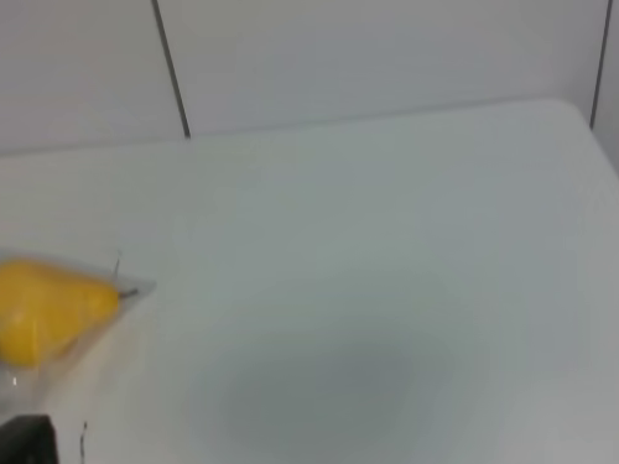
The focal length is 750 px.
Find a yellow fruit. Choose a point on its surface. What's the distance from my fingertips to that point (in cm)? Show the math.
Where the fingertips would meet: pixel (334, 461), depth ≈ 12.0 cm
Yellow fruit: pixel (42, 306), depth ≈ 52.1 cm
Forward = object depth − fingertip depth = 52.1 − 12.0 = 40.1 cm
Right of the fingertips ≈ -19.2 cm
Down from the fingertips ≈ -0.7 cm
Distance = √(forward² + right² + down²) = √(40.1² + (-19.2)² + (-0.7)²) = 44.5 cm
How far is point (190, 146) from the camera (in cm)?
71.1
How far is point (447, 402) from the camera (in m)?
0.474
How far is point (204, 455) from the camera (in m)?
0.463
